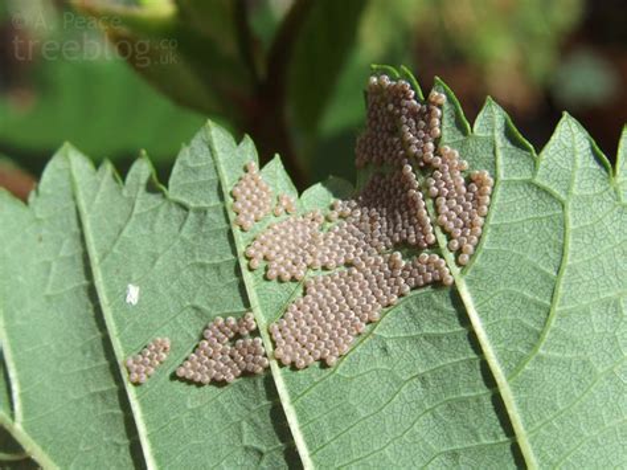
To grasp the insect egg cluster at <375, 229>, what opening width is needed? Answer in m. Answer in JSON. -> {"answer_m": 0.016}
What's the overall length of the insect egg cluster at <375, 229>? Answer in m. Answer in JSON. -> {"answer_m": 0.027}
